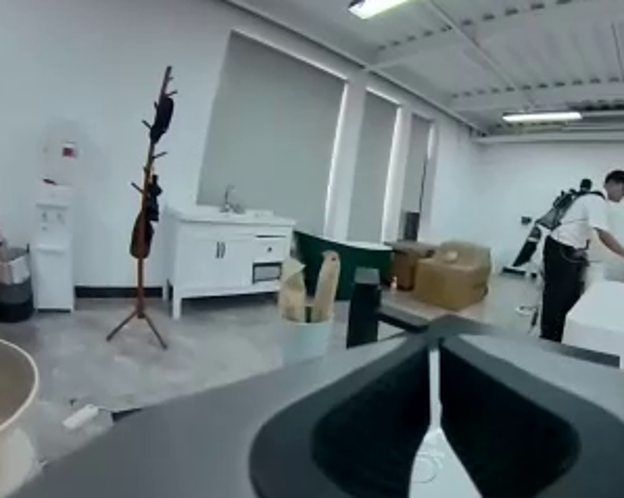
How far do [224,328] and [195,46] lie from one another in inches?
89.99

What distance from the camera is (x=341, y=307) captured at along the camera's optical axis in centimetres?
306.3

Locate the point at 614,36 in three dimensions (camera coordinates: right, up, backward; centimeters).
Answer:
(255.9, 187.4, -147.0)

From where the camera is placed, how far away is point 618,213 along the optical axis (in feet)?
9.794

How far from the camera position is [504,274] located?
175.63 inches

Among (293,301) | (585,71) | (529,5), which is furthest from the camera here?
(585,71)

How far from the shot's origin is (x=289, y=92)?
312.5 cm

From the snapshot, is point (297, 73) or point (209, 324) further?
point (297, 73)

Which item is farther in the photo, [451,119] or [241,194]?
[451,119]

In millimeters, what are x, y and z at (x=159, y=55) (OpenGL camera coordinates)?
(-1366, 1484, -2364)

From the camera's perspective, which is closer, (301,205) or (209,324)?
(209,324)

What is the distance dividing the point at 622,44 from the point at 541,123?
6.742 ft

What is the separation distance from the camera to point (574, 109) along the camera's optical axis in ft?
9.791

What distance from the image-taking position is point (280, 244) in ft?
9.599

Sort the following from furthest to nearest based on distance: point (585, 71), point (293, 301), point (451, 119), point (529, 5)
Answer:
point (451, 119) → point (585, 71) → point (529, 5) → point (293, 301)

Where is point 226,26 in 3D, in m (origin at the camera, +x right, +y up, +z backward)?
(-0.928, 1.954, -2.564)

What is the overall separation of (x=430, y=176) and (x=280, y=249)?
2666 millimetres

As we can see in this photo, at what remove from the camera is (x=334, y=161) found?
142.70 inches

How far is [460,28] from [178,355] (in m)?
3.282

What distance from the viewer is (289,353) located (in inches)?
19.49

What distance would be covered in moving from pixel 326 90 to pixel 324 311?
11.263 ft

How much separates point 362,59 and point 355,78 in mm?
323

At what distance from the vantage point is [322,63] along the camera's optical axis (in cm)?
319.7
